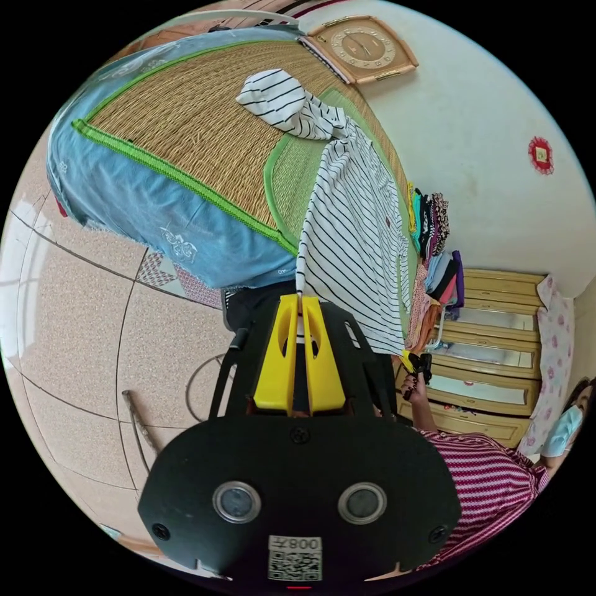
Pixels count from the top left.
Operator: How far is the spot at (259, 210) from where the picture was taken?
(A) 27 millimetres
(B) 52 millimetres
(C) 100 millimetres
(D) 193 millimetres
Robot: D
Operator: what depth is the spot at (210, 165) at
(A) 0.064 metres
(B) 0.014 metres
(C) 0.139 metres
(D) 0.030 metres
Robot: C
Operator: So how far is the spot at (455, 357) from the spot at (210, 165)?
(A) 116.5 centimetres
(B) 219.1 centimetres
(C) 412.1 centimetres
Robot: B
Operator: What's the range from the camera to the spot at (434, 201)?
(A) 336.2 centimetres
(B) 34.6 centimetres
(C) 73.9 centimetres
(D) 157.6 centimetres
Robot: C
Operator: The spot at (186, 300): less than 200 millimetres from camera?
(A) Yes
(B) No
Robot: B
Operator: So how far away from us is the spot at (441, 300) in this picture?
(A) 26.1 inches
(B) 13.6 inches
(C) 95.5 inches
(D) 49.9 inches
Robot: D
